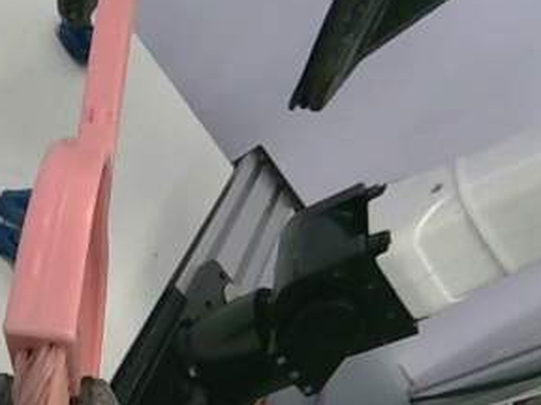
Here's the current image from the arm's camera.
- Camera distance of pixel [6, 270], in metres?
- Maybe 0.416 m.
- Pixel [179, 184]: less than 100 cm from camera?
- Yes
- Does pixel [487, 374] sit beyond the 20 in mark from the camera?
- Yes
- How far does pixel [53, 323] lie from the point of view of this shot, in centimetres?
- It's about 11.1 cm away.
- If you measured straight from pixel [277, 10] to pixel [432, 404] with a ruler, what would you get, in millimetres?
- Around 400 mm, point to point.
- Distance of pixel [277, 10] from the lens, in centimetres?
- Approximately 72.3 cm.
